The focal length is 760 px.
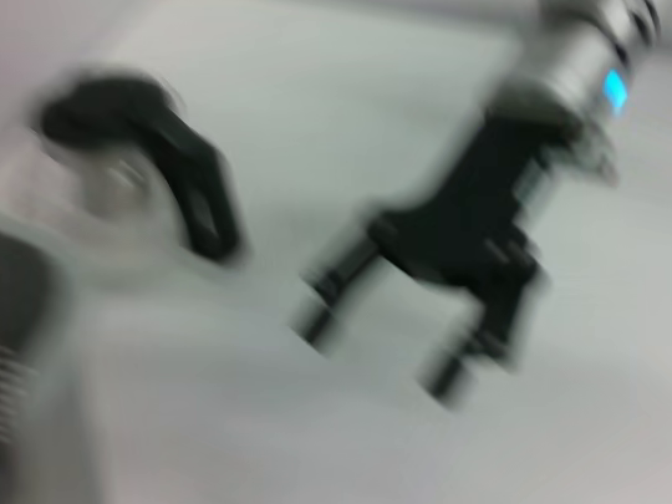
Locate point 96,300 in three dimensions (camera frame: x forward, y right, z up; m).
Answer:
(0.487, -0.155, -0.031)

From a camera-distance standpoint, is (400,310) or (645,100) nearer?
(400,310)

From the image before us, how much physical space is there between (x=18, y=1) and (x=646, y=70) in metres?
0.553

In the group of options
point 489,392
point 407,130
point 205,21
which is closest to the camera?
point 489,392

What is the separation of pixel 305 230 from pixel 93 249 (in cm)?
14.7

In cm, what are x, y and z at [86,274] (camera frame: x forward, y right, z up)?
(50.1, -16.6, -1.5)

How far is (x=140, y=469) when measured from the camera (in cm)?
40.8

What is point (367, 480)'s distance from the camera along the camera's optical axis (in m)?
0.412

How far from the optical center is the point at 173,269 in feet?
1.676

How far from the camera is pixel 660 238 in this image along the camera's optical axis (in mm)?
560

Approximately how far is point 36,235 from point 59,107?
0.203 m

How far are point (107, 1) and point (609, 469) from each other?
1.959 ft

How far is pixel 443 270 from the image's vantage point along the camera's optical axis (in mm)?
344

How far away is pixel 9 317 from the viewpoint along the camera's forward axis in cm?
30.6

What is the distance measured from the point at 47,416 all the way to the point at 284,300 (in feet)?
0.830

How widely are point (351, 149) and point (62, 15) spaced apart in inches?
11.21

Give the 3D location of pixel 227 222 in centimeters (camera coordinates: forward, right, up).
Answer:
(48.1, -6.9, 1.9)

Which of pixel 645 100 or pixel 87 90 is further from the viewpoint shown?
pixel 645 100

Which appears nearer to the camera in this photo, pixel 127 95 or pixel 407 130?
pixel 127 95

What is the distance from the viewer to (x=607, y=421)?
44.9cm

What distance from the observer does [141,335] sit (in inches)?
18.52

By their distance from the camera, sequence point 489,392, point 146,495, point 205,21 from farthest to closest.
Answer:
1. point 205,21
2. point 489,392
3. point 146,495

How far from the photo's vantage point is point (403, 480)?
1.358 ft
